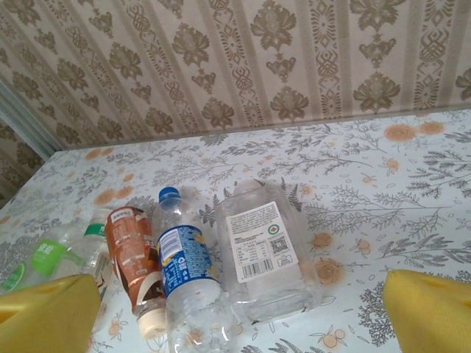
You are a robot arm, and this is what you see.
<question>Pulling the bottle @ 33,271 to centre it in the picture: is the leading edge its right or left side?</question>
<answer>right</answer>
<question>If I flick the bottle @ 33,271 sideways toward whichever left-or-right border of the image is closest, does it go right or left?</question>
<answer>left</answer>
